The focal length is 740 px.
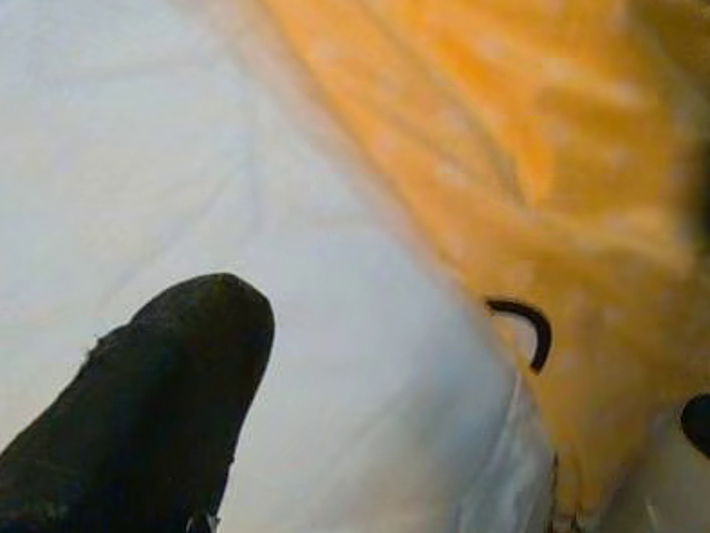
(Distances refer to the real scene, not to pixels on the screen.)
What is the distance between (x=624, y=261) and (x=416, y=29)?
4.89 inches

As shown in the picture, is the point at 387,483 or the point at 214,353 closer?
the point at 214,353

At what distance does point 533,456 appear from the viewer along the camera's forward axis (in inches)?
11.62

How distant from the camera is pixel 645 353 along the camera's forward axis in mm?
300

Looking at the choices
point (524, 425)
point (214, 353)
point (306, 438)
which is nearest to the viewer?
point (214, 353)

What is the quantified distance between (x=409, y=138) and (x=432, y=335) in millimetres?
75

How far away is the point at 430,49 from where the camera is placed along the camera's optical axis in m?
0.292

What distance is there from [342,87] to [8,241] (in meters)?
0.140

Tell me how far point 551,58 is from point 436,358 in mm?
124

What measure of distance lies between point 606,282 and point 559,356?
3.5 centimetres

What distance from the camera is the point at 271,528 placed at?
9.71 inches

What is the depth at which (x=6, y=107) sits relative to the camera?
321 millimetres

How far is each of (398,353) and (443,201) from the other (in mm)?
59

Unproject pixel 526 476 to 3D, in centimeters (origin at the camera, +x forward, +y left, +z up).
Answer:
(29.5, -7.0, -8.6)

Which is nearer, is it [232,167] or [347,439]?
[347,439]

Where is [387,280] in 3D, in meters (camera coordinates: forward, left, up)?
(0.268, -0.012, -0.006)

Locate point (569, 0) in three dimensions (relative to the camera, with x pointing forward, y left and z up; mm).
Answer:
(280, -84, 103)

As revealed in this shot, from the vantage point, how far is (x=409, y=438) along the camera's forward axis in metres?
0.259

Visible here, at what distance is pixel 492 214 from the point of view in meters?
0.275

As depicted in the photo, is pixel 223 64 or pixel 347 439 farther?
pixel 223 64

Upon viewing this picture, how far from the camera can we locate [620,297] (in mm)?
287

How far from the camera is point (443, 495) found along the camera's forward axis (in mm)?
265

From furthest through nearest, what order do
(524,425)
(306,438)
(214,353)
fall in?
(524,425), (306,438), (214,353)
